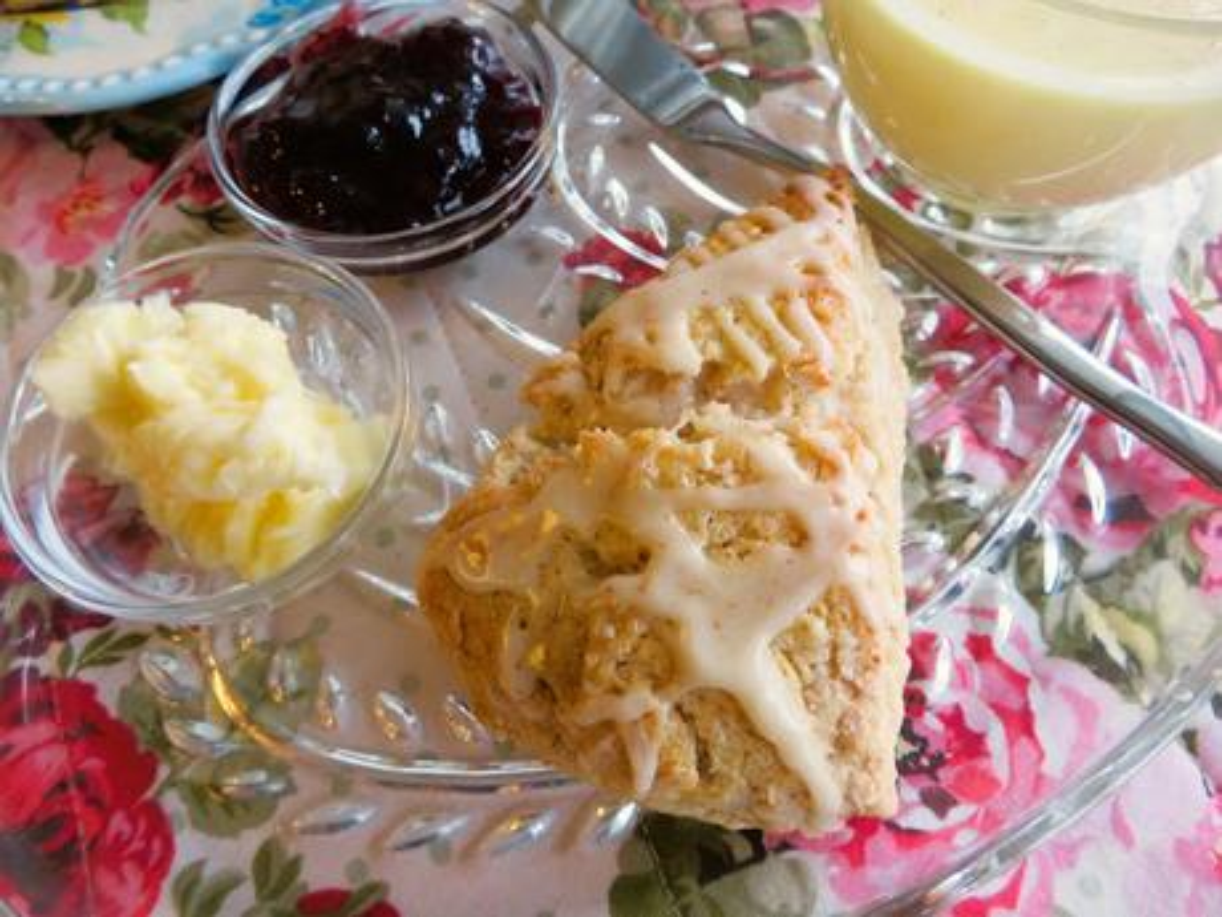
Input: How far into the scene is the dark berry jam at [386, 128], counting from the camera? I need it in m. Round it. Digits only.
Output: 0.36
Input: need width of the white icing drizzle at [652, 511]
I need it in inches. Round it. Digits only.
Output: 2
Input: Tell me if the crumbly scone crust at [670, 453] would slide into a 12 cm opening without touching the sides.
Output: Yes.
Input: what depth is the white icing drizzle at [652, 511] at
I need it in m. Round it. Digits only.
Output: 0.27
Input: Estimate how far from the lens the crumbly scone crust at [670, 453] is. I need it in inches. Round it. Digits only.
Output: 11
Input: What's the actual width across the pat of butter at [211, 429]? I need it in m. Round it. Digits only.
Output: 0.04
